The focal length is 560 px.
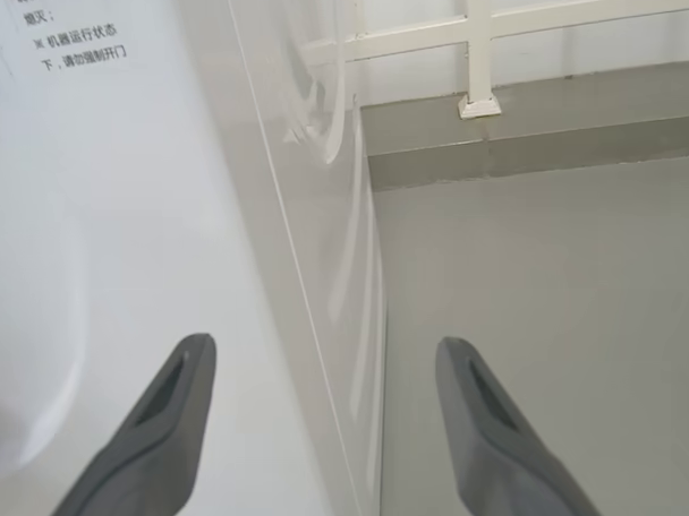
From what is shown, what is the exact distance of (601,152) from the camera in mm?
922

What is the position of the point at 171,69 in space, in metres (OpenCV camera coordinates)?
(-0.051, -0.055, 0.161)

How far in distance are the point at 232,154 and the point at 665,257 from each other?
27.45 inches

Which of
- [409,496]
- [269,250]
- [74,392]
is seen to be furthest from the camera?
[409,496]

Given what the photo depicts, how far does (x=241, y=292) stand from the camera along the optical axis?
210mm

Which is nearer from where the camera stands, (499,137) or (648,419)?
(648,419)

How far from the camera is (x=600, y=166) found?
3.052 feet

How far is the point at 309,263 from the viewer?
0.279m

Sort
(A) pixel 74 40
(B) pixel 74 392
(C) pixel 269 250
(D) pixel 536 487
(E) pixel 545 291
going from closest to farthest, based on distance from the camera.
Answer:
(D) pixel 536 487 < (A) pixel 74 40 < (C) pixel 269 250 < (B) pixel 74 392 < (E) pixel 545 291

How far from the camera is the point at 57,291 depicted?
0.781 ft

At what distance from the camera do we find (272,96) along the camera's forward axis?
229 mm

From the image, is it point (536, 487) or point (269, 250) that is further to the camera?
point (269, 250)

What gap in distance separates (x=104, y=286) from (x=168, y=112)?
8.3 cm

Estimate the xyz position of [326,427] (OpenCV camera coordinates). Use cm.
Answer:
(-1.0, 9.0, 29.3)

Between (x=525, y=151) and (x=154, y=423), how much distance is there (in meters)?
0.923

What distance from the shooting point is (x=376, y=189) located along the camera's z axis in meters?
0.964

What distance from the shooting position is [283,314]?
0.764ft

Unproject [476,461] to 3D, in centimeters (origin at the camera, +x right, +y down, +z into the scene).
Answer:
(1.9, 3.0, 8.3)

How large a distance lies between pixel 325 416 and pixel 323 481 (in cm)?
3.2

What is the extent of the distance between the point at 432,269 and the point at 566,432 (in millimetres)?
295

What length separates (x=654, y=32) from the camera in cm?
99.0

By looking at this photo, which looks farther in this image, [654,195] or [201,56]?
[654,195]

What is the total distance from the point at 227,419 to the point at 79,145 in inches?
5.55
